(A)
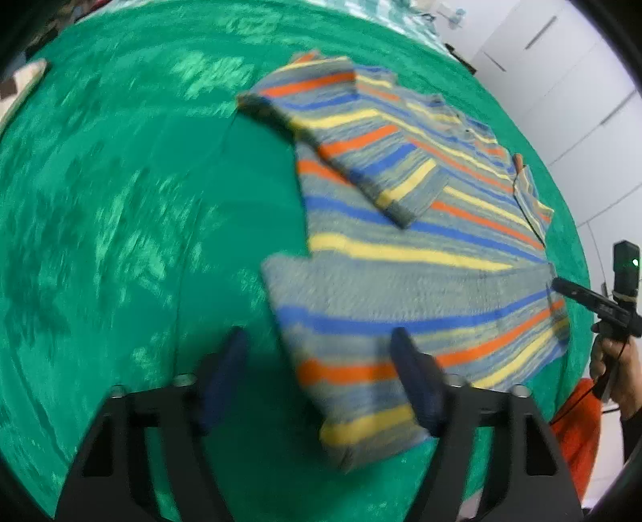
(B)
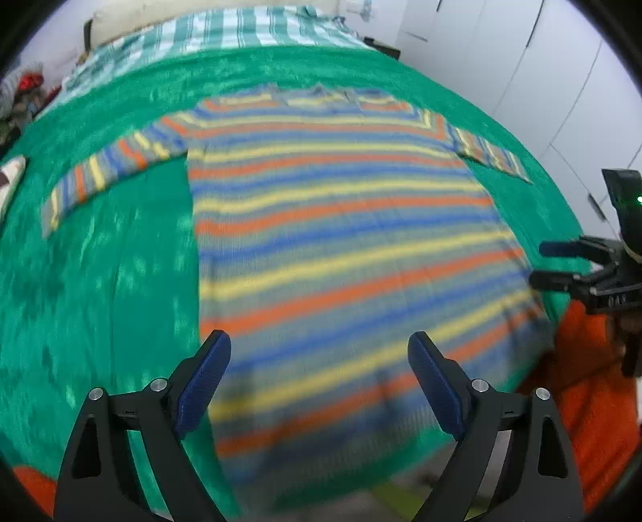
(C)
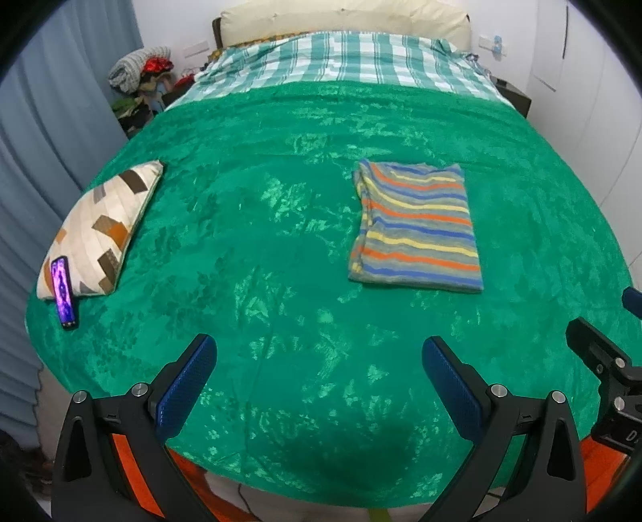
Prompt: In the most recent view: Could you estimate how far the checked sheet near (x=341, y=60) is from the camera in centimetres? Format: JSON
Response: {"value_cm": 96.2}

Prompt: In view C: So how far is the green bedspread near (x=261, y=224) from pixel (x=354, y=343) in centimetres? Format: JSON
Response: {"value_cm": 23.5}

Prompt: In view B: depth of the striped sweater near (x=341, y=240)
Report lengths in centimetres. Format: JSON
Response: {"value_cm": 21.6}

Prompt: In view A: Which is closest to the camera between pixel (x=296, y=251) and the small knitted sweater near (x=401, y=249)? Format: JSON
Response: {"value": "pixel (x=296, y=251)"}

